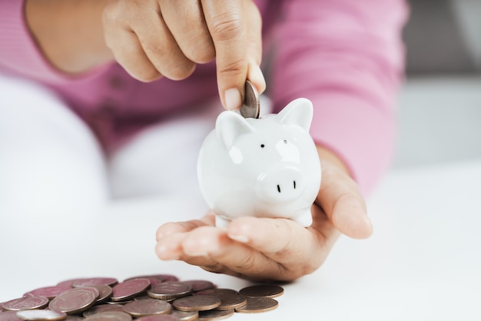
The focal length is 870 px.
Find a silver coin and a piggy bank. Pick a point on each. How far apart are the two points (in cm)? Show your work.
Silver coin: at (250, 101), depth: about 52.3 cm
Piggy bank: at (260, 166), depth: about 48.5 cm
Gap in the image plane: about 3.9 cm
Depth gap = 52.3 - 48.5 = 3.8 cm
Straight-line distance = sqrt(gap in the image plane^2 + depth gap^2) = sqrt(3.9^2 + 3.8^2) = 5.4 cm
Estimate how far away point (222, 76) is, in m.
0.518
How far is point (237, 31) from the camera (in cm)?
50.3
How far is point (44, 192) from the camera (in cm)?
69.9
